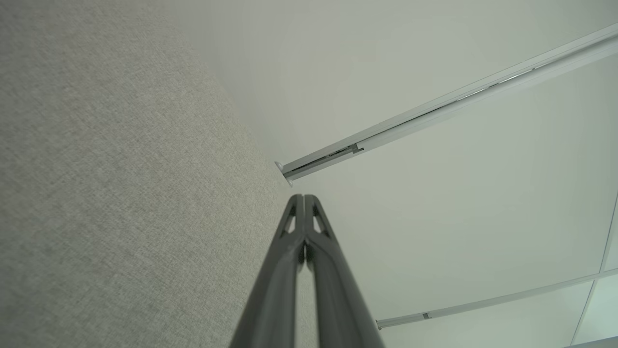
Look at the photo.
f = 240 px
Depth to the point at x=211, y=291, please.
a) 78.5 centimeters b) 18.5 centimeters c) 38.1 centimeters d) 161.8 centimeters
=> b
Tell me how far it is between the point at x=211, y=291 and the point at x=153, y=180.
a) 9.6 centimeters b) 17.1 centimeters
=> a
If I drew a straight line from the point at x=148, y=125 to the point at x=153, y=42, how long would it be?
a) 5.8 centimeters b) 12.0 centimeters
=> b
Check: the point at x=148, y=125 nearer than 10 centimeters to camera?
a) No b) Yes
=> a
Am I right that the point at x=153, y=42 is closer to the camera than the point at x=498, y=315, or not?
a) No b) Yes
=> b
